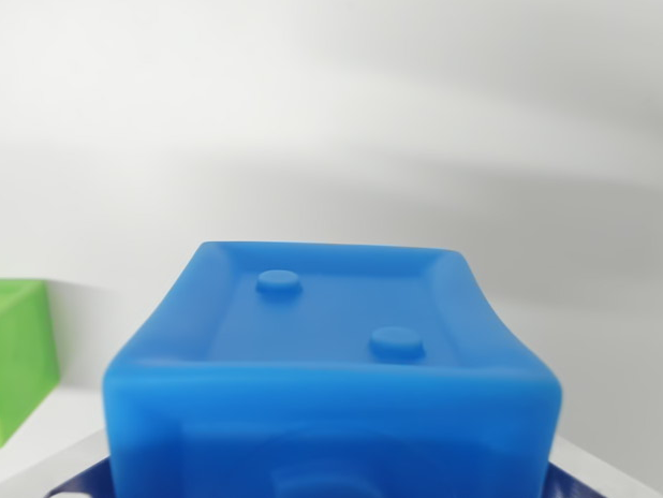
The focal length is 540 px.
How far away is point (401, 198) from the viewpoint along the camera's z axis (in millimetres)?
242

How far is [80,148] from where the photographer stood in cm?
23.8

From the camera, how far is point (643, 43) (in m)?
0.222

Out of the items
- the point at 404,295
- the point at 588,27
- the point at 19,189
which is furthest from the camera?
the point at 19,189

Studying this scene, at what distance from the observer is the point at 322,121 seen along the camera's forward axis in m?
0.233

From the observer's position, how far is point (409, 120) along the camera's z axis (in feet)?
0.762

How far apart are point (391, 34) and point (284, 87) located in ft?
0.160

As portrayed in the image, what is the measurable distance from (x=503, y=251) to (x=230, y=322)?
19.1cm

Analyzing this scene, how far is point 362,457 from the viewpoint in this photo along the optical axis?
7.2cm

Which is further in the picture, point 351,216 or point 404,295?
point 351,216

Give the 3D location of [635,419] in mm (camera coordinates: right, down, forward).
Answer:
(152, 85, 272)

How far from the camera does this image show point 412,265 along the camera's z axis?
0.104 m

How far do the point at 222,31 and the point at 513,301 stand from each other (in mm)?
175

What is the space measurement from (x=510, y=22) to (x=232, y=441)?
208mm

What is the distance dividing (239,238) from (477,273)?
0.111 meters

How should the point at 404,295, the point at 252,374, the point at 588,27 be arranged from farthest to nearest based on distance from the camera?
the point at 588,27, the point at 404,295, the point at 252,374

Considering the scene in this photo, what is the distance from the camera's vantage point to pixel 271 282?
92mm

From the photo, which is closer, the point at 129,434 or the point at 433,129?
the point at 129,434

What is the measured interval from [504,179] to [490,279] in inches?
1.84

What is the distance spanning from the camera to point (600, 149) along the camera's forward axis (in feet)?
0.768

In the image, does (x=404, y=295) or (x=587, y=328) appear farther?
(x=587, y=328)

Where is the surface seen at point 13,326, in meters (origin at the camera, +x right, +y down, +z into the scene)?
(-0.135, 0.033, 0.235)

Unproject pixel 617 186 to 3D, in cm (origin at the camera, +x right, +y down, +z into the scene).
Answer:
(12.6, -2.8, 23.9)
